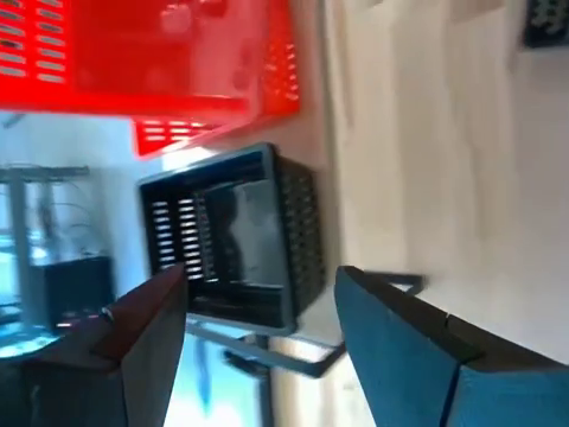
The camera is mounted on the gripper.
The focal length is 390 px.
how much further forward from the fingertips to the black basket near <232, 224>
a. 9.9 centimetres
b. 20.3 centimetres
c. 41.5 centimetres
b.

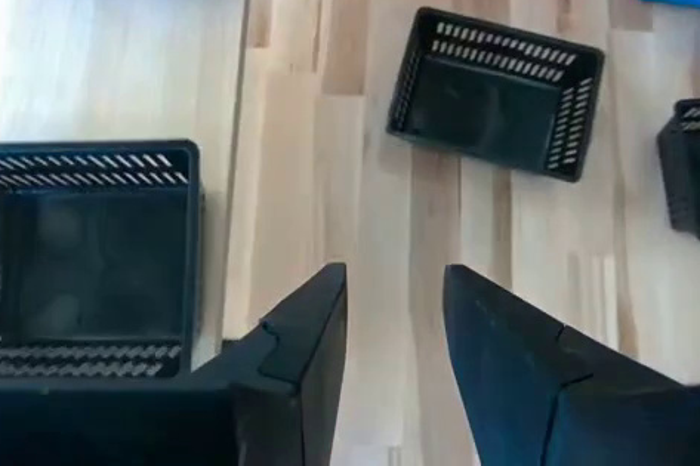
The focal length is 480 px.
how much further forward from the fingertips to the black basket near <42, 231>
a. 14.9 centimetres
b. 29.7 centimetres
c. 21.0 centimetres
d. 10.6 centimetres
a.

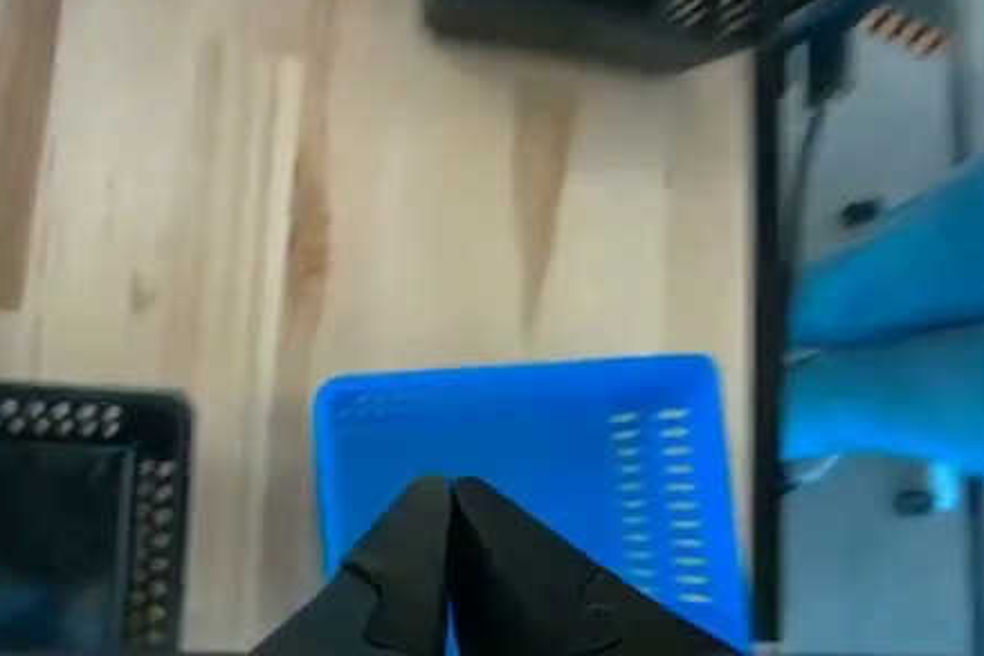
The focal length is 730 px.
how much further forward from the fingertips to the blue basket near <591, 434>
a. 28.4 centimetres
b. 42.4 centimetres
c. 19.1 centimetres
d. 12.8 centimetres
c.

